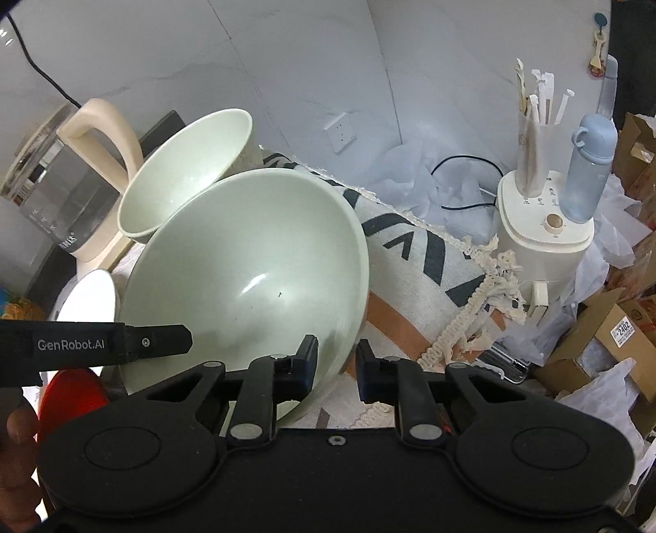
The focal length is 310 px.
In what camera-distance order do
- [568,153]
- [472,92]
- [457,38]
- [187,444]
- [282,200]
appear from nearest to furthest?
[187,444], [282,200], [568,153], [457,38], [472,92]

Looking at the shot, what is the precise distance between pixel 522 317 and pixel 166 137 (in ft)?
1.82

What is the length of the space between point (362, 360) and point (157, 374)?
0.376 ft

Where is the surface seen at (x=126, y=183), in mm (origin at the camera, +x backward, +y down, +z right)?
(-299, -108, -259)

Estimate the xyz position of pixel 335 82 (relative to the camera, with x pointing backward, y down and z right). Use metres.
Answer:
(-0.651, -0.465, -0.003)

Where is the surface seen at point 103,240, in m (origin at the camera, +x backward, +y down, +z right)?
(-0.294, -0.038, -0.288)

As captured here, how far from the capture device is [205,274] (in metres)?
0.18

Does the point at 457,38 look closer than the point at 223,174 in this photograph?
No

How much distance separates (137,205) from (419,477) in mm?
309

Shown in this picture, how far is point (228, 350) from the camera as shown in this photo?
0.586ft

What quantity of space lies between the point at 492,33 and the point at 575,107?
24.6cm

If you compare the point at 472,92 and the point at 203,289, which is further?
the point at 472,92

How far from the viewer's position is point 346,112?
0.73 metres

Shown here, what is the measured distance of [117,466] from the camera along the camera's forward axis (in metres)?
0.04

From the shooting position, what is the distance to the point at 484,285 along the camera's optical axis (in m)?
0.19

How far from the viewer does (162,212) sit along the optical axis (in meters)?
0.27

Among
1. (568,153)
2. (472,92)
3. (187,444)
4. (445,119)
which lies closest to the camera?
(187,444)

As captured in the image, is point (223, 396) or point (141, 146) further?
point (141, 146)

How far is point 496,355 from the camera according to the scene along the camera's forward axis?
59.9cm

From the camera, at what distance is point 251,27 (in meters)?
0.43

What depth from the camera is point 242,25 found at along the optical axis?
0.42m

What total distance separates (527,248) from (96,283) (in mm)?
633

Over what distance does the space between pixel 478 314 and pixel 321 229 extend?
11.6cm
